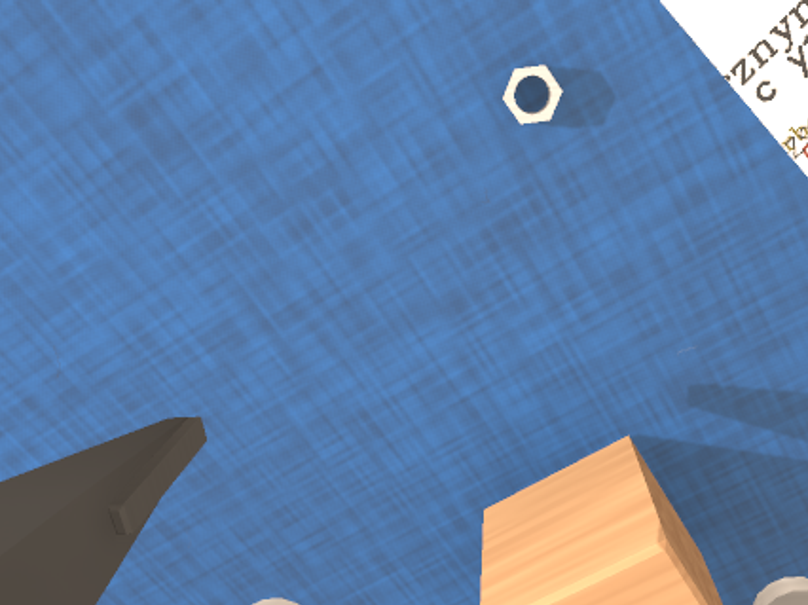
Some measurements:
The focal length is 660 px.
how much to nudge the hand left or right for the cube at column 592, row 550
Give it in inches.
Something like 0.6 in right.

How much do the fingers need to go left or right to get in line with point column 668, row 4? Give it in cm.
Probably 2.7 cm right.

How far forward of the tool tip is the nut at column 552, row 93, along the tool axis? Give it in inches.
It's 1.5 in.

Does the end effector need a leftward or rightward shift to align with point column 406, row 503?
Looks like left.

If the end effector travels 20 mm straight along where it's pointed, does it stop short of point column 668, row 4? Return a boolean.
true

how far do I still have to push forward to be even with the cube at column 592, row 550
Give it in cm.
The cube at column 592, row 550: 1.1 cm.

